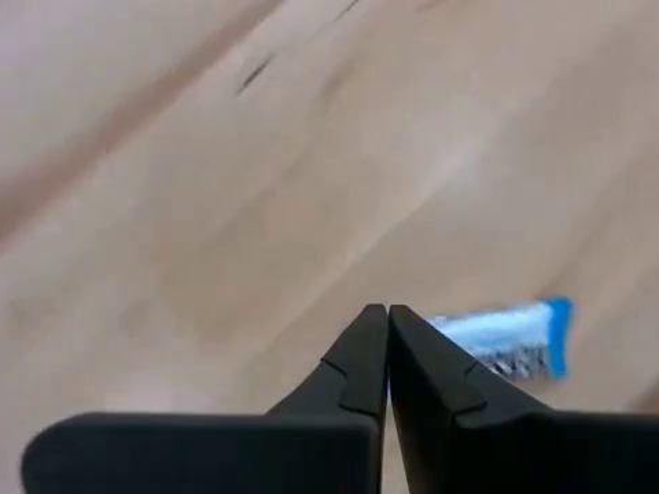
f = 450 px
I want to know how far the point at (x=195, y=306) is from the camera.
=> Around 15.9 cm.
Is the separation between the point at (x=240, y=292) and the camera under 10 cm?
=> Nope.
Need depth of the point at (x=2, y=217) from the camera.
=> Around 14.8 cm.
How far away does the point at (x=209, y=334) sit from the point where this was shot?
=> Around 16.1 cm.
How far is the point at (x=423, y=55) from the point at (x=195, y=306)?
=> Around 12.2 cm.
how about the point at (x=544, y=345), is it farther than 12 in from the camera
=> Nope.
